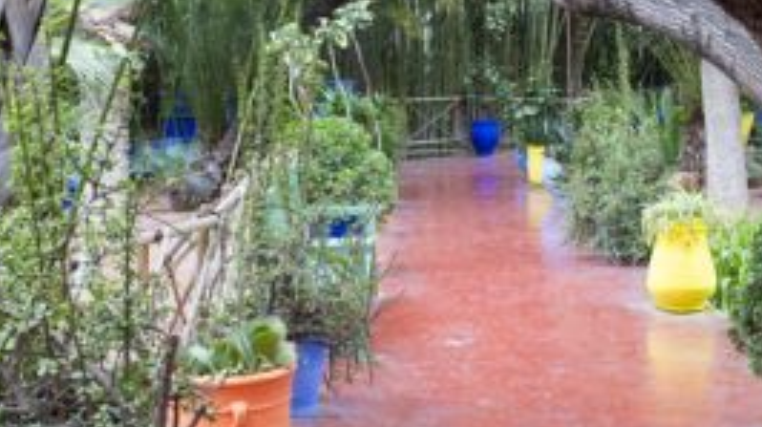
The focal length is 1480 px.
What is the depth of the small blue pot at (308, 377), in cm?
632.4
